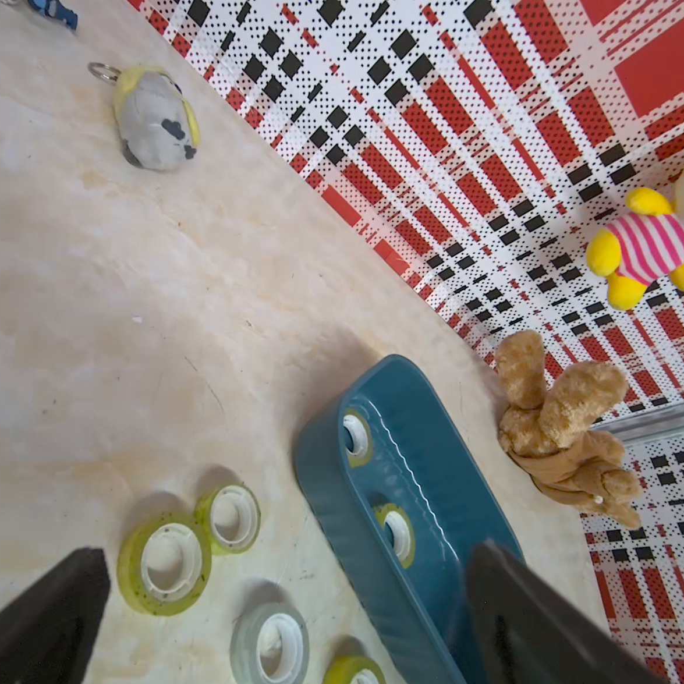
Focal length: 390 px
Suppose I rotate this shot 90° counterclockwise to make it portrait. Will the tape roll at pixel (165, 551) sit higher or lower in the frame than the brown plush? lower
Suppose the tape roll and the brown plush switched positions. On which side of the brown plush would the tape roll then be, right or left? right
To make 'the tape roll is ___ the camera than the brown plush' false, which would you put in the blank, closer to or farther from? farther from
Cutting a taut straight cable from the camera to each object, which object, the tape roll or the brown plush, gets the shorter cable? the tape roll
